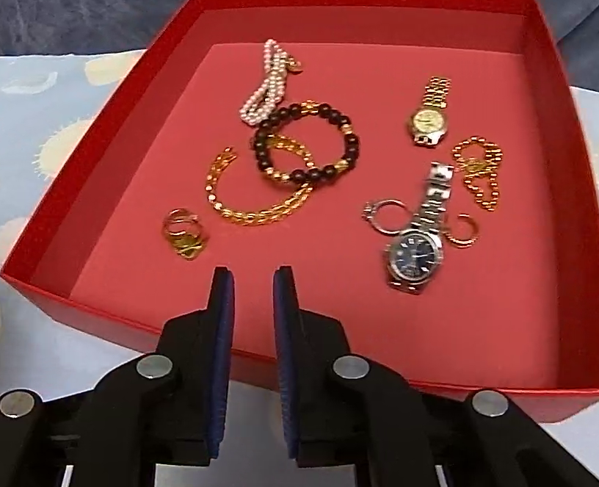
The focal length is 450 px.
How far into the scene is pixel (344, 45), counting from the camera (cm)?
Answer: Maybe 29.5 cm.
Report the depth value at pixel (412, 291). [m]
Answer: About 0.195 m.
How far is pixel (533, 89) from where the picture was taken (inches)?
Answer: It's about 9.5 in away.
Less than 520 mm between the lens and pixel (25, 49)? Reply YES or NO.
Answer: NO
